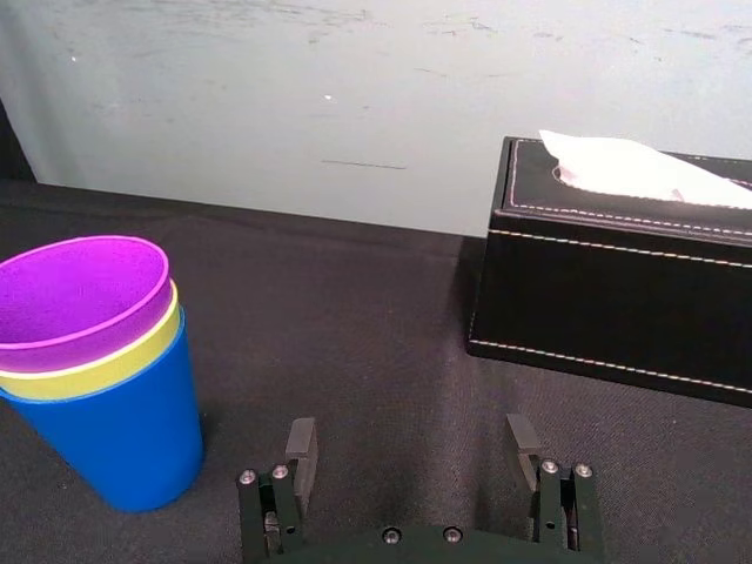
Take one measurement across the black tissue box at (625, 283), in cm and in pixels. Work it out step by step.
Real size: about 10.2 cm
Endpoints: (607, 380), (641, 199)
Apparent size = sqrt((641 - 607)^2 + (380 - 199)^2) = 184 px
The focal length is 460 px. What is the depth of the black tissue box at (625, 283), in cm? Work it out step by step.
Depth = focal length * real size / apparent size = 460 * 10.2 / 184 = 25.5 cm
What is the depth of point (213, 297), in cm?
32.2
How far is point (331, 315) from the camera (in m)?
0.310
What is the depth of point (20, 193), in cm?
46.1
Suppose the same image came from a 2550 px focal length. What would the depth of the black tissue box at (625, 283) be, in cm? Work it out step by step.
Depth = focal length * real size / apparent size = 2550 * 10.2 / 184 = 141.4 cm
